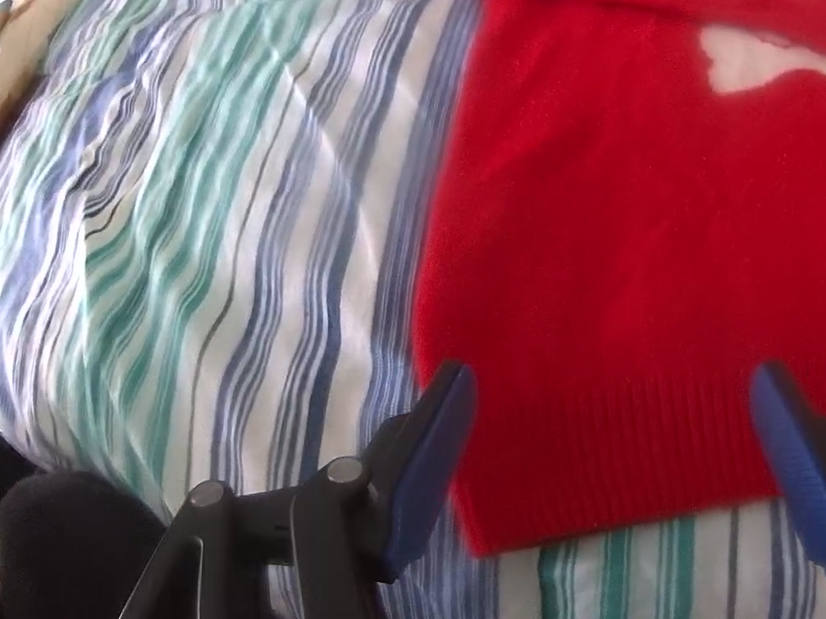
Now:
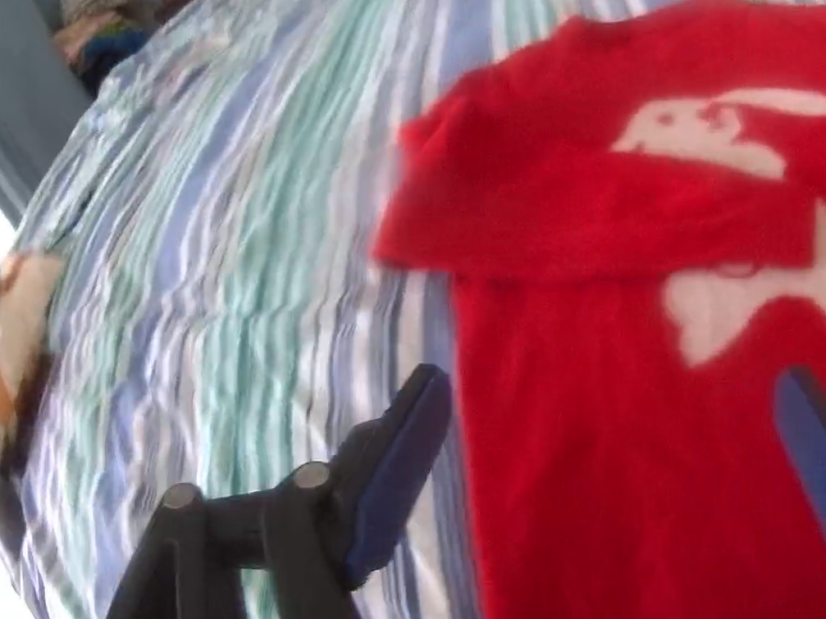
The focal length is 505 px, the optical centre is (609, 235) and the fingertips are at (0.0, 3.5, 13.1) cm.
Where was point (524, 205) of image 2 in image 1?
out of view
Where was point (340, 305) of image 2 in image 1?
out of view
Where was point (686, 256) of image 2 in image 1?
[728, 14]
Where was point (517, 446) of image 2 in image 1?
[514, 120]
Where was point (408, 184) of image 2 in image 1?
out of view
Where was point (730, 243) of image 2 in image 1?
[772, 18]
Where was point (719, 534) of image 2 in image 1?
[713, 257]
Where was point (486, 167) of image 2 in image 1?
out of view
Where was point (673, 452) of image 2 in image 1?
[679, 161]
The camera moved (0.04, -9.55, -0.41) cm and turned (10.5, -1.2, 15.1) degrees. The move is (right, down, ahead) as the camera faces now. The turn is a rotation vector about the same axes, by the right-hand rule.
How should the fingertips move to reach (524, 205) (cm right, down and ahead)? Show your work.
Match in image 1: out of view, so can't triangulate
Depth ≈ 30.2 cm
Right of the camera = (x - centre x) × depth / focal length = (524 - 609) × 30.2 / 505 = -5.1 cm
Down from the camera = (y - centre y) × depth / focal length = (205 - 235) × 30.2 / 505 = -1.8 cm
From the fingertips = (right, down, depth) - fingertips = (-5.1, -1.8, 30.2) - (0.0, 3.5, 13.1) = (-5.1, -5.3, 17.1) cm
Would closing now pinch that exact spot? no
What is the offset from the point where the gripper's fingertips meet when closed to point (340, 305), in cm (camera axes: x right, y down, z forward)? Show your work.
Match in image 1: out of view, so can't triangulate
Depth ≈ 27.8 cm
Right of the camera ≈ -16.6 cm
Down from the camera ≈ 4.3 cm
From the fingertips = (right, down, depth) - fingertips = (-16.6, 4.3, 27.8) - (0.0, 3.5, 13.1) = (-16.6, 0.8, 14.7) cm
Would closing now pinch that exact spot? no
